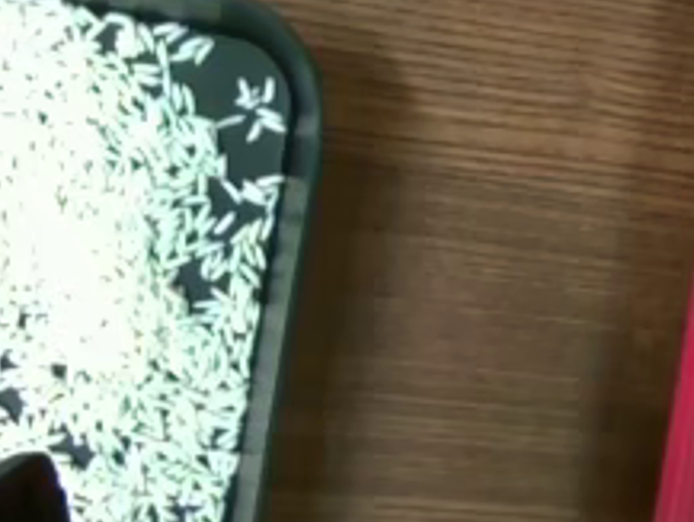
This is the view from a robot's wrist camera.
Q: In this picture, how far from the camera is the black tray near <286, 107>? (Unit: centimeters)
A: Roughly 24.6 cm
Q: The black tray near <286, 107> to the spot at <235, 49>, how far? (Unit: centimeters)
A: Roughly 1.7 cm
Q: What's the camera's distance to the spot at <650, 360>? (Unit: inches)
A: Roughly 10.3 in
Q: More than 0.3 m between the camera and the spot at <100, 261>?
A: No
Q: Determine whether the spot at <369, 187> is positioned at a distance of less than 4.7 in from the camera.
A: No
